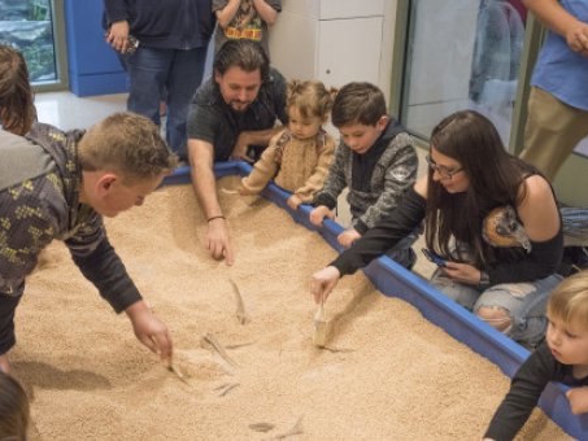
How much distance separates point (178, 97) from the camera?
11.3ft

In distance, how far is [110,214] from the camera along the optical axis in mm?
1496

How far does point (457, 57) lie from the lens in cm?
427

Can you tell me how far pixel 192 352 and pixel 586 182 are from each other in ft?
7.17

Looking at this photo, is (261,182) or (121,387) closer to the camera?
(121,387)

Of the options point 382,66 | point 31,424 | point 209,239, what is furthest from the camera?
point 382,66

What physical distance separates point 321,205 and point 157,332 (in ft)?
3.02

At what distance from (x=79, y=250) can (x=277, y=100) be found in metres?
1.40

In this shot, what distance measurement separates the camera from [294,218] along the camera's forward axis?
2701 mm

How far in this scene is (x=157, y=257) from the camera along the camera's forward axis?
101 inches

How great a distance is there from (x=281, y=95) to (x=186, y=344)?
121 cm

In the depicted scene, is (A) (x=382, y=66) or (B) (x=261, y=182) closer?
(B) (x=261, y=182)

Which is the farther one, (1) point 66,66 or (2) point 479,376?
(1) point 66,66

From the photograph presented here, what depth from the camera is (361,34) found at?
12.5 feet

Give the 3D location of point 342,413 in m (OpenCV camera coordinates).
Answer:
(0.11, 0.43, 1.74)

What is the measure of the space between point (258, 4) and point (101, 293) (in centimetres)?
197

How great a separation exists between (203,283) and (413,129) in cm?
247

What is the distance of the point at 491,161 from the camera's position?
6.04 ft

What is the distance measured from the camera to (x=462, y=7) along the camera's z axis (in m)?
4.13

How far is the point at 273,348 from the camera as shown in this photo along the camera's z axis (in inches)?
80.4

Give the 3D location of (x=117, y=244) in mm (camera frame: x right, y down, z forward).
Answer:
(-595, 81, 2611)

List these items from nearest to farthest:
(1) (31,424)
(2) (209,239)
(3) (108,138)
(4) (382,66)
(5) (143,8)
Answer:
(3) (108,138) → (1) (31,424) → (2) (209,239) → (5) (143,8) → (4) (382,66)

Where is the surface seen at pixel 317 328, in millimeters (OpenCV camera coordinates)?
(59, 274, 1981)
